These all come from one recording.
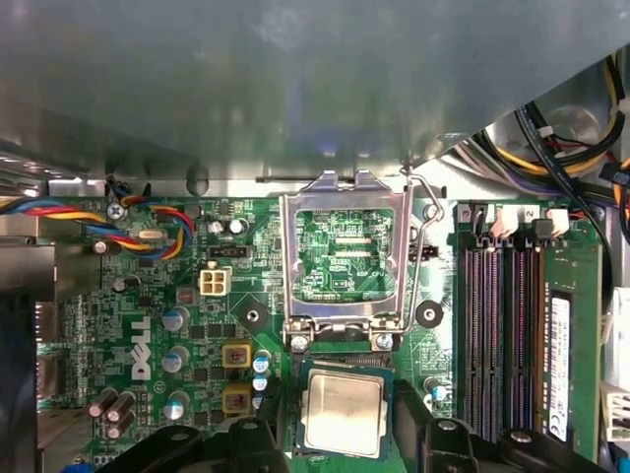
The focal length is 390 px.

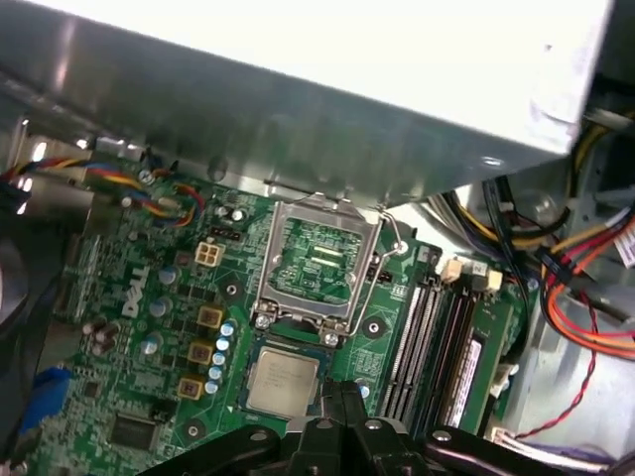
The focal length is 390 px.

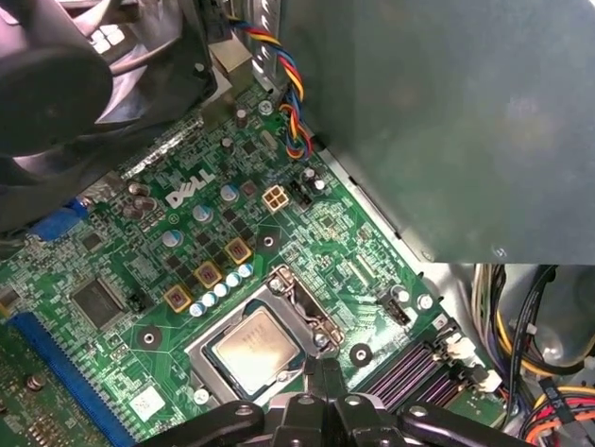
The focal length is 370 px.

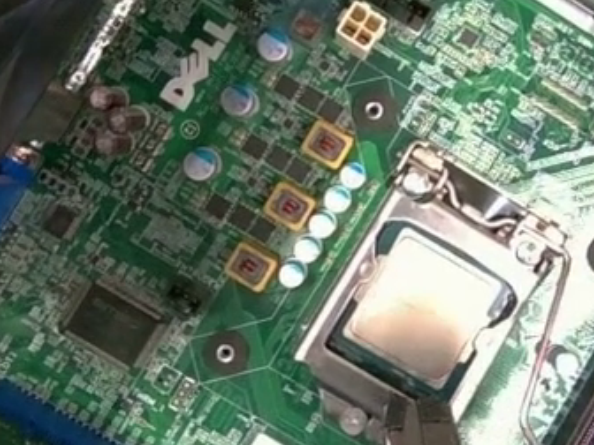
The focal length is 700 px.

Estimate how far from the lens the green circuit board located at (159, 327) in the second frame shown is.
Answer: 200 millimetres
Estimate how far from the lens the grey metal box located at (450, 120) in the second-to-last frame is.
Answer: 109 millimetres
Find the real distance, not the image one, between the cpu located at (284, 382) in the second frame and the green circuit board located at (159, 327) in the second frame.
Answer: 70 millimetres
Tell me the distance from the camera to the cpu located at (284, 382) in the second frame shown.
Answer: 198 millimetres
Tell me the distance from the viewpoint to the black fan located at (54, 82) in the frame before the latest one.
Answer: 89 millimetres
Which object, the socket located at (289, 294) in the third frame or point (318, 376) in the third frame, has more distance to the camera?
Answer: The socket located at (289, 294) in the third frame
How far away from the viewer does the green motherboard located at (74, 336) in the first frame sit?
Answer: 160 millimetres
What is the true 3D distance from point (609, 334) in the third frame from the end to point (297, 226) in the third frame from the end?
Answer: 153 millimetres
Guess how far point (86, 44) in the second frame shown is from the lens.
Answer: 70 millimetres
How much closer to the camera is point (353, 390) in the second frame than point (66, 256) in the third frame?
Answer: 45 millimetres
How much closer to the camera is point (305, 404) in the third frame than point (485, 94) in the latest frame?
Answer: 79 millimetres
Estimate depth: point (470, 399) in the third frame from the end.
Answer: 178 millimetres
